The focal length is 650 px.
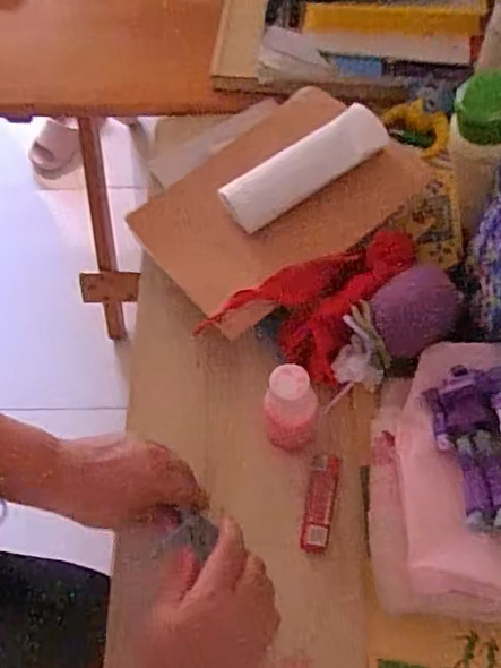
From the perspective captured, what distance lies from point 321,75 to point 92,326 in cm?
125.2

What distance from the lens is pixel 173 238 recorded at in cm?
61.8

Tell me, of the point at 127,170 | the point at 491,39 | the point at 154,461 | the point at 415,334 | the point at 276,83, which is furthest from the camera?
the point at 127,170

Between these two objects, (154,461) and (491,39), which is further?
(491,39)

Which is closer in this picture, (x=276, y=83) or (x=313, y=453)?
(x=313, y=453)

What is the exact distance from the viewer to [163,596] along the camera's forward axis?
1.436 feet

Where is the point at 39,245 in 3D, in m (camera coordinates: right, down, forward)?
(-0.569, -0.237, 1.755)

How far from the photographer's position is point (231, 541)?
1.491 ft

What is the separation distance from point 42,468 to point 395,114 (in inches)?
21.16

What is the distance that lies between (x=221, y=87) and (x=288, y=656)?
2.033ft

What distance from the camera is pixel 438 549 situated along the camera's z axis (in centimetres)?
47.5

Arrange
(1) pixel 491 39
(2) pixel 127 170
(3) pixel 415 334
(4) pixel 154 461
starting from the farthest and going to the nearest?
(2) pixel 127 170, (1) pixel 491 39, (3) pixel 415 334, (4) pixel 154 461

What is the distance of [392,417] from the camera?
544 millimetres

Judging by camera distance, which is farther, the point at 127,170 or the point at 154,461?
the point at 127,170

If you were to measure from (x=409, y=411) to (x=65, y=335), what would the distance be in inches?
57.75

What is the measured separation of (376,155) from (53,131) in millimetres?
1184

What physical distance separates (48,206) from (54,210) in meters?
0.018

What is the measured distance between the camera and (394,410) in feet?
1.800

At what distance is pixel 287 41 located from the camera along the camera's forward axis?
2.515 ft

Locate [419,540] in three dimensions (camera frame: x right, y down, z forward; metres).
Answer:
(0.128, 0.158, 0.485)

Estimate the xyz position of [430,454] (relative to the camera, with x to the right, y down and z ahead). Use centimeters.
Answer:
(14.4, 9.7, 51.2)

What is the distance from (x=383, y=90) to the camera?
0.744 m

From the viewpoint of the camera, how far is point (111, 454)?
479 mm
